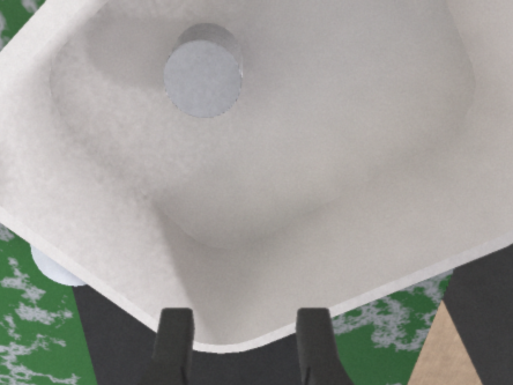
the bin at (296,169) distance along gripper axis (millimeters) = 141
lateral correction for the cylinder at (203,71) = left
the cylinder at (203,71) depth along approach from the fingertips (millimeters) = 110
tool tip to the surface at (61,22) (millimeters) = 111
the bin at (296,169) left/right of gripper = right
